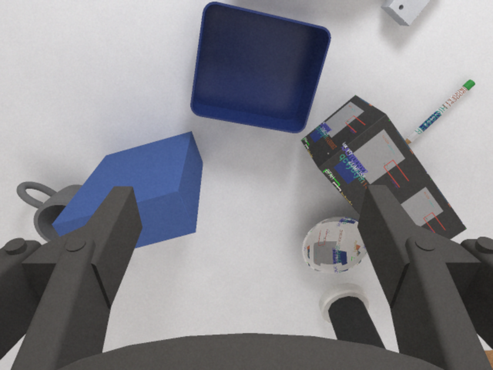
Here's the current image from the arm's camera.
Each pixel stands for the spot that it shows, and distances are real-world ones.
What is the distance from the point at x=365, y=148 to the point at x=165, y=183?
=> 9 inches
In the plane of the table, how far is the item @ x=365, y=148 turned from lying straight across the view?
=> 48 degrees
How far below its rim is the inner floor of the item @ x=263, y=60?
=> 2 inches
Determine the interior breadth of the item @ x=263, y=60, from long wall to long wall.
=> 5 inches
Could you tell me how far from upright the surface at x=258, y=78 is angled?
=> 90 degrees
